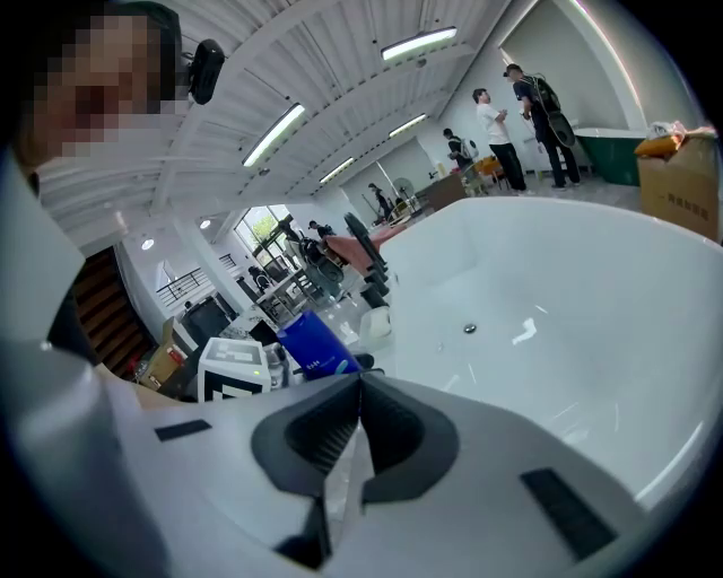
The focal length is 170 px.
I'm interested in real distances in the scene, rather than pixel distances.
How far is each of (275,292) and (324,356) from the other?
2744 millimetres

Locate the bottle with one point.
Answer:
[316, 346]

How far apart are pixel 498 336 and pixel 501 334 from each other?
0.02 meters

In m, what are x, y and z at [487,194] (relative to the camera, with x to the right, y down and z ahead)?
(2.661, -2.072, 2.945)

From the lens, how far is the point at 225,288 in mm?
2012

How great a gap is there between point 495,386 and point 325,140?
4784 mm

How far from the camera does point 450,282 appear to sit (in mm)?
1227

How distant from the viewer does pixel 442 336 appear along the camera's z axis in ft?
2.81

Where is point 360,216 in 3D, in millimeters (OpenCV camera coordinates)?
(-128, -2306, 5065)

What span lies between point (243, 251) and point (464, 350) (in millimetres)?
6496

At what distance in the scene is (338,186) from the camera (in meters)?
4.75

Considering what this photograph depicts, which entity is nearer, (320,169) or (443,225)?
(443,225)

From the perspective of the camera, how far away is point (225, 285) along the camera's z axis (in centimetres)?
200.9

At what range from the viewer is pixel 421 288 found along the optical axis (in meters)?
1.37

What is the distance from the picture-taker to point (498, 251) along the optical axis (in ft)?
2.78

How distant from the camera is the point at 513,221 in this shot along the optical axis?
627 millimetres

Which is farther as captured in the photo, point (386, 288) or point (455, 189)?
point (455, 189)

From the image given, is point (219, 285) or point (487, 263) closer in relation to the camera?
point (487, 263)
